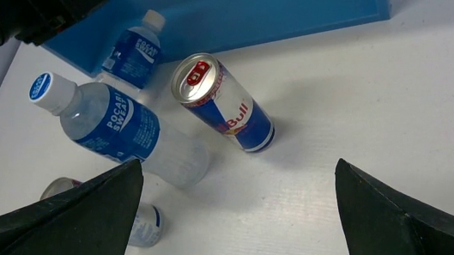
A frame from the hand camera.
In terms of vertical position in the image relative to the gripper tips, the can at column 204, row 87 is further up.
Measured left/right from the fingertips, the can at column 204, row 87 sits 3 cm to the left.
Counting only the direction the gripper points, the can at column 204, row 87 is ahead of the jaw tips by 13 cm.
